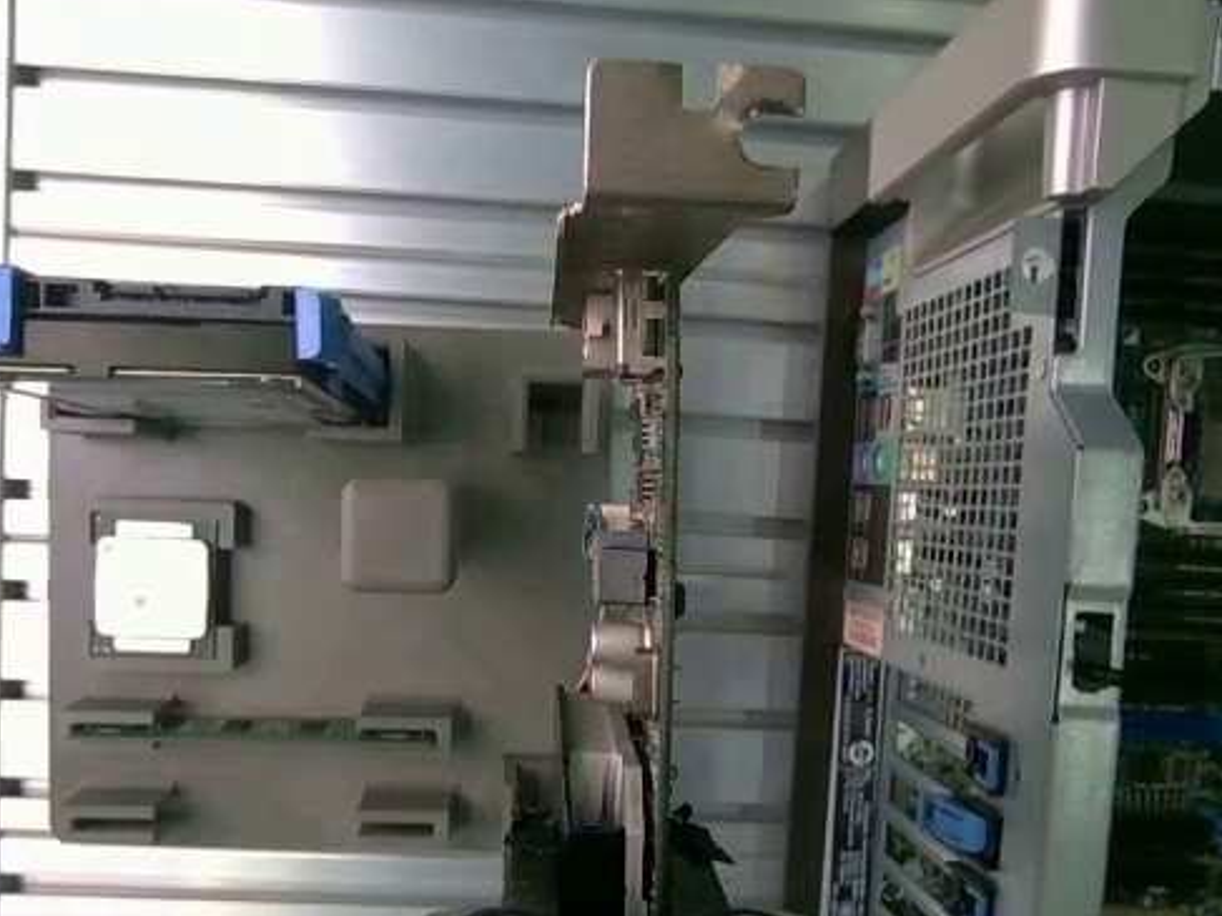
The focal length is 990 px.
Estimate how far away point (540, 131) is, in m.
0.391
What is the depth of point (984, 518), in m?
0.285
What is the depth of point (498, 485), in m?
0.392
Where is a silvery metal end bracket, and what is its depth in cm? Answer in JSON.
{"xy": [671, 181], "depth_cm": 11.1}
